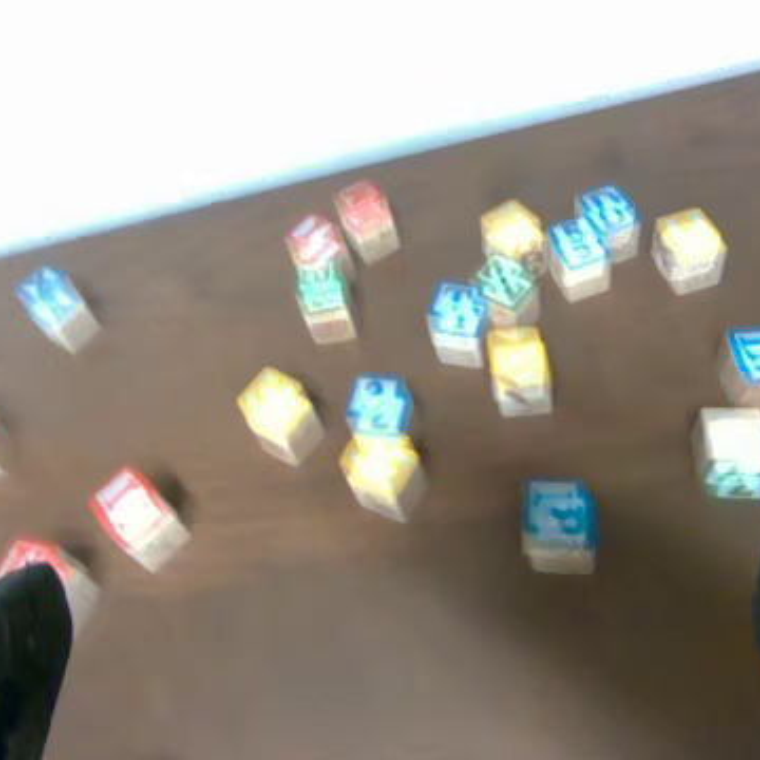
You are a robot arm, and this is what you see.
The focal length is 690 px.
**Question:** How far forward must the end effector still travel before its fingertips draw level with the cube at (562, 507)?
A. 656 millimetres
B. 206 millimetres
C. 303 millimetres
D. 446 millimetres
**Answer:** B. 206 millimetres

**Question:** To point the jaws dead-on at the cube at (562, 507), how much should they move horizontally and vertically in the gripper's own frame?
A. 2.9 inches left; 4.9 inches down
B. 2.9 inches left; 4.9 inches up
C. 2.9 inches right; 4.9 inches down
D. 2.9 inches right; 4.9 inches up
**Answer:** C. 2.9 inches right; 4.9 inches down

